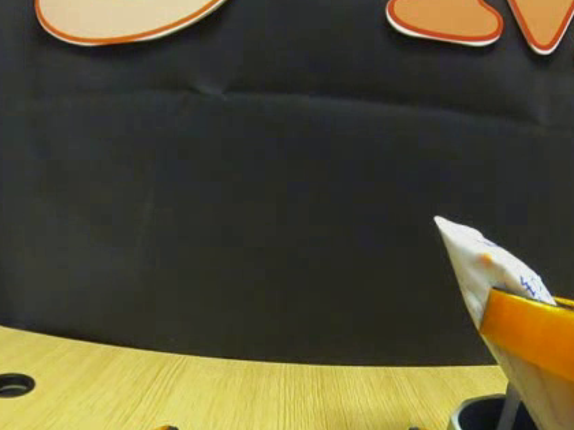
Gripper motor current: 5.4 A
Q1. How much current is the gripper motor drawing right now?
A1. The gripper motor is drawing 5.4 A.

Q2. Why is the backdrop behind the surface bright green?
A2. The backdrop isn't green; it's black.

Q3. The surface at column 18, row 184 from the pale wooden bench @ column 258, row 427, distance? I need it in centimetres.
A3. 17.6

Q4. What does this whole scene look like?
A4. A light wood-grain surface runs along the bottom, with a plain black backdrop rising behind it. Peach shapes with darker orange edges show along the top. At the lower right, a white pointed object with a shiny orange band pokes into view.

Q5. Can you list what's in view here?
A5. Wood-look surface, black backdrop, orange-edged cutouts, white pointed object, orange band

